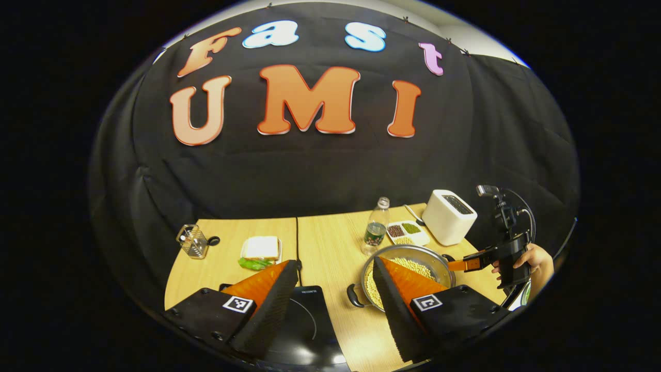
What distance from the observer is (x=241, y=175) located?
566 millimetres

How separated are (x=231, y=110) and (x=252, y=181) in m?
0.317

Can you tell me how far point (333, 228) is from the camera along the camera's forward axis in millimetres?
623

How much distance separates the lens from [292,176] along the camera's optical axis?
2.038 ft

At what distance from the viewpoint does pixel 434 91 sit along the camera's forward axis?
48.5cm

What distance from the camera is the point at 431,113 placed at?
542mm

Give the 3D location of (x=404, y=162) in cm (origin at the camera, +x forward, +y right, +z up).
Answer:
(66.4, 32.1, 12.3)

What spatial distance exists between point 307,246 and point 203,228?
1.566 feet

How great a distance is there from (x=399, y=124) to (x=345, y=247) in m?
0.560

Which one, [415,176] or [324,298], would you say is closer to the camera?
[324,298]

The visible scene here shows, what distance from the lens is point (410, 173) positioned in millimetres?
702

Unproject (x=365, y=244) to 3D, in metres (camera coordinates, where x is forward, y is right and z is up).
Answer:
(0.478, 0.108, -0.200)

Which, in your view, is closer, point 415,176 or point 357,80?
point 357,80

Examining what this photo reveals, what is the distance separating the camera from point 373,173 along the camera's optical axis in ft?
2.214

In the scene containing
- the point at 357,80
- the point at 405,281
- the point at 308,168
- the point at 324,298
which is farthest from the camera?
the point at 308,168

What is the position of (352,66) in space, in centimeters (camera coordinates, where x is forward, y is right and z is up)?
(40.9, 7.4, 45.7)

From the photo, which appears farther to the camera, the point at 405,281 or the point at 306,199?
the point at 306,199

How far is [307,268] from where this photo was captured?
0.435m

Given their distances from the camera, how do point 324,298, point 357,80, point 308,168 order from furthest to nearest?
point 308,168, point 357,80, point 324,298

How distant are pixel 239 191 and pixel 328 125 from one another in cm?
45.8

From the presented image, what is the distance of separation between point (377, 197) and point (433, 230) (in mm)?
312

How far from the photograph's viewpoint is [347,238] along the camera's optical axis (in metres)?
0.569

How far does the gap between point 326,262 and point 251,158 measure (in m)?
0.474
